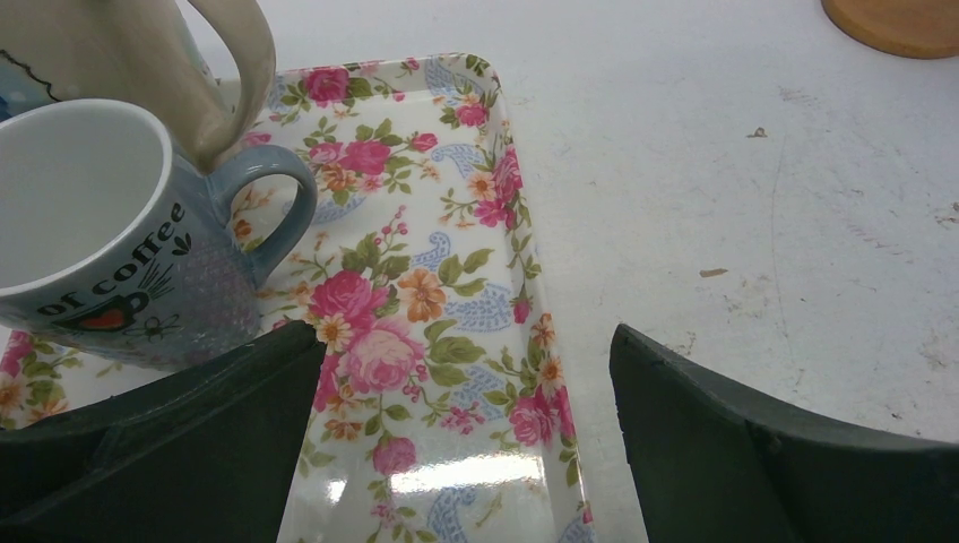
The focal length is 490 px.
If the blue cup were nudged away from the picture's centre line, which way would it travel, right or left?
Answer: Left.
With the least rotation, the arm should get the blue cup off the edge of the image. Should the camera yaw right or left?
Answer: Right.
